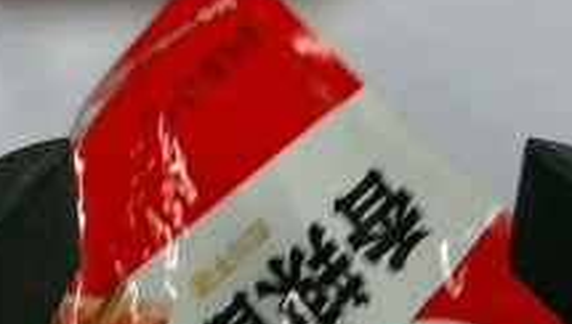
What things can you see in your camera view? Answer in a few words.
Red and white packet, two black gripper fingers, pale surface

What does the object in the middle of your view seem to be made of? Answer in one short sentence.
It seems to be made of thin, shiny plastic film.

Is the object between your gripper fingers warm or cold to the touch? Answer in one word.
Unknown

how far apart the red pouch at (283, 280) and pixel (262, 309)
Estimated: 1 cm.

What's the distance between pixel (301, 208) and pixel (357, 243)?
roughly 2 cm

